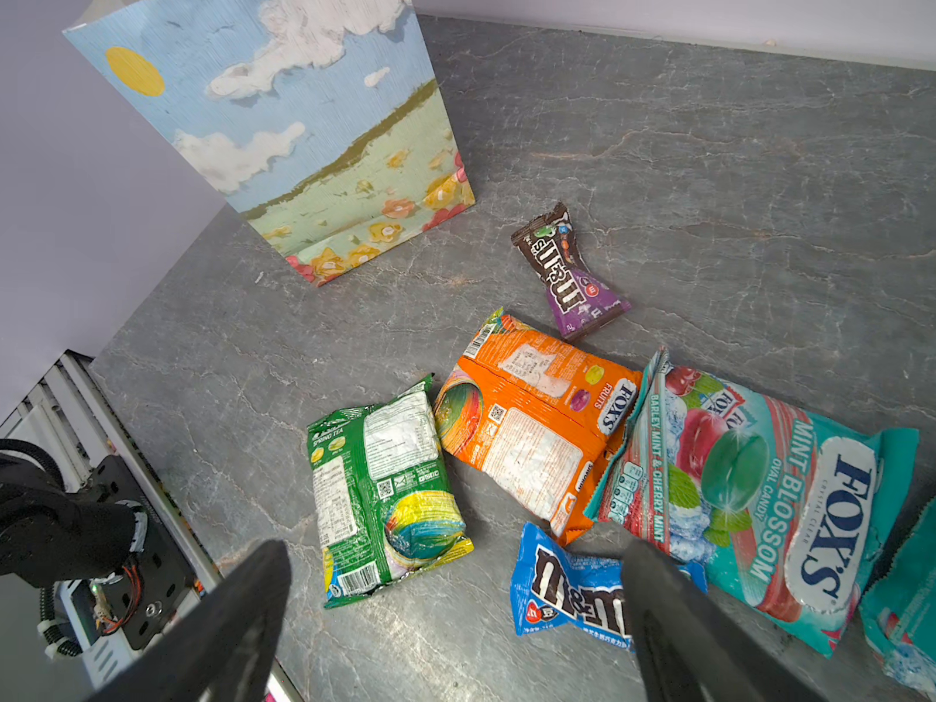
[request] To get my fingers lined up with the orange pouch seen at (536,419), which way and how far do I move sideways? (Unit: cm)
[reply] 6.2 right
[request] How far would the fingers have to move in a straight line to touch the green pouch seen at (384,492)? (Unit: cm) Number only.
[reply] 22.6
[request] What distance along the pointing axis separates the jaws from the orange pouch seen at (536,419)? (Unit: cm) Number only.
[reply] 17.8
